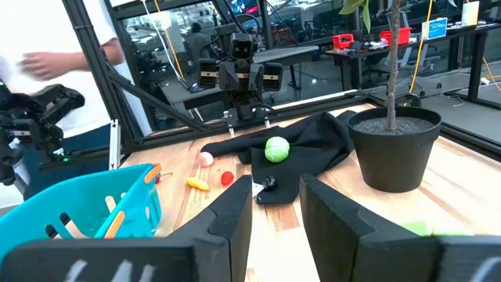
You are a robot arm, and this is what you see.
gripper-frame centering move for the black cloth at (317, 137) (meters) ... right: 0.120, then down: 0.124
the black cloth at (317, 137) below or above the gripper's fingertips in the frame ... above
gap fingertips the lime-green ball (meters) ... 0.394
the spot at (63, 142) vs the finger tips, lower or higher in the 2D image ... higher
